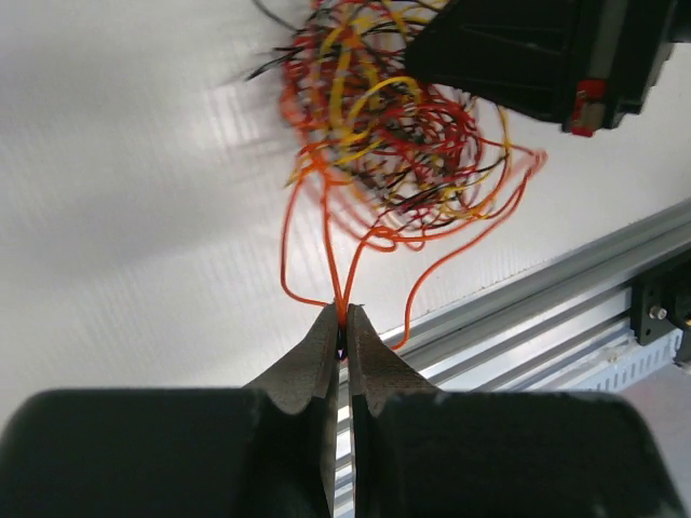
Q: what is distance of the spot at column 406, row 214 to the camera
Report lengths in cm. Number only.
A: 24.3
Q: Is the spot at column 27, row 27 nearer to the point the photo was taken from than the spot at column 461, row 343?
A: yes
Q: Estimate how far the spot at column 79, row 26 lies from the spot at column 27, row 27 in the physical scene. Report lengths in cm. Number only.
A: 1.7
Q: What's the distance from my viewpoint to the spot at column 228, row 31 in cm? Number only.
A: 18.7
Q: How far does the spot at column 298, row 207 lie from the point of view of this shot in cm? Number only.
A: 22.4
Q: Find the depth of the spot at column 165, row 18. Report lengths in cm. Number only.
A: 17.6
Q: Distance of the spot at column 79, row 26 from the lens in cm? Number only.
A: 16.6
